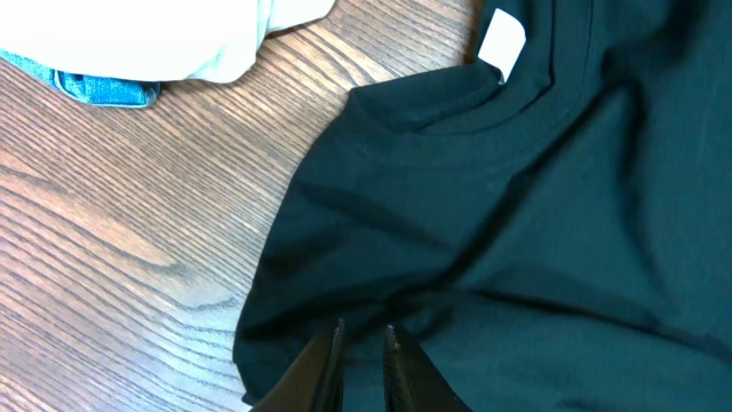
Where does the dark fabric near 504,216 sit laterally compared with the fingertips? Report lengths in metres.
The left/right gap between the gripper fingers and the dark fabric near 504,216 measures 0.078 meters to the right.
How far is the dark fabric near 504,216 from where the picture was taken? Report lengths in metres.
In camera coordinates, the dark fabric near 504,216 has a depth of 0.208 meters.
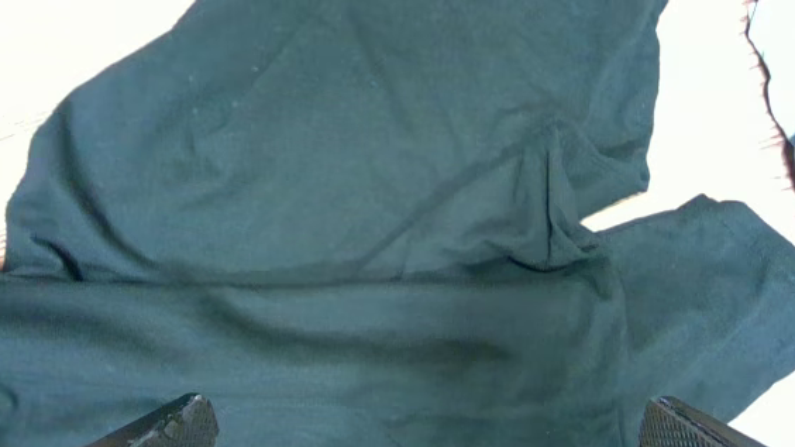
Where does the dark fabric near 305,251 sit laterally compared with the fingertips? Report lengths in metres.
The left/right gap between the gripper fingers and the dark fabric near 305,251 measures 0.086 meters to the left.
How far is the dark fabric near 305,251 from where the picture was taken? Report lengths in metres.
In camera coordinates, the dark fabric near 305,251 has a depth of 0.317 meters.
